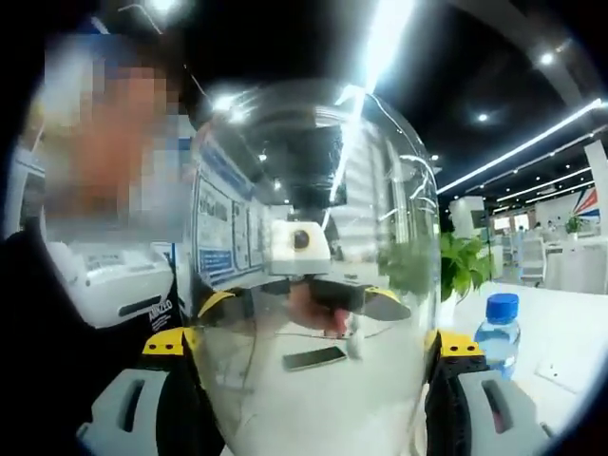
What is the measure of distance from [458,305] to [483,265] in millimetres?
350

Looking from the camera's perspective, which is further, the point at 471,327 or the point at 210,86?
the point at 210,86

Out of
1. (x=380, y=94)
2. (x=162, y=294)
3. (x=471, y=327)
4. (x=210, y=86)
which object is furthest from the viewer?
(x=380, y=94)

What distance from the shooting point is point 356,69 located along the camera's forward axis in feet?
5.199

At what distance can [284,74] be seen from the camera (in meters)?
1.676

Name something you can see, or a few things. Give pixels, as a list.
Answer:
- clear domed cover [313,248]
- blue-capped Mizone [496,334]
- white desk [561,324]

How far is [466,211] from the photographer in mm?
3901

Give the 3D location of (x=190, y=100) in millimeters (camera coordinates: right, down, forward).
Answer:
(-1404, -1545, 1611)

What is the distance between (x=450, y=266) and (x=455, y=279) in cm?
4.0

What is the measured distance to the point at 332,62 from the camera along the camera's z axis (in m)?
1.511

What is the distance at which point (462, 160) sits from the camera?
117.70 inches

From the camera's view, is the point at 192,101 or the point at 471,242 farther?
the point at 192,101

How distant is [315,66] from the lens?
157.1 centimetres

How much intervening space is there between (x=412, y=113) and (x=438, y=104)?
43.7 cm

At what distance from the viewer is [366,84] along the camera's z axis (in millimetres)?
1726

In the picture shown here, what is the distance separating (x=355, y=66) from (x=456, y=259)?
2.144m

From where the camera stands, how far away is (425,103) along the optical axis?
6.422ft

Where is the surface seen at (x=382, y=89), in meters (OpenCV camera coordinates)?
(0.873, -1.804, 1.923)
